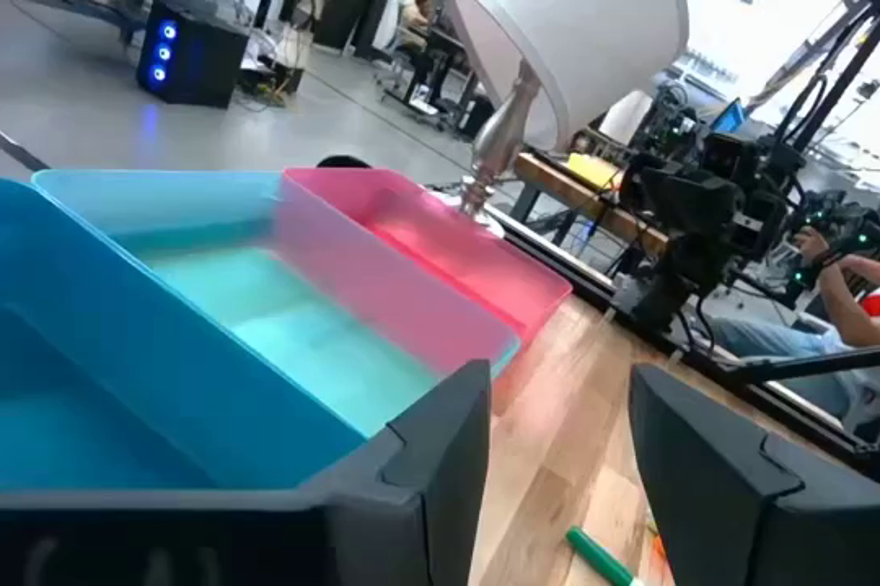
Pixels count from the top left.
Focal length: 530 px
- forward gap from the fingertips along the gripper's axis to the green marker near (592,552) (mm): 155
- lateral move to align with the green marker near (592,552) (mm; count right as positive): 33
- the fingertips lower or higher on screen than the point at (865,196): lower
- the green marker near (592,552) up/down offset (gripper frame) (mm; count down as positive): 203
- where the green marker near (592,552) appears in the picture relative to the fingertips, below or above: below
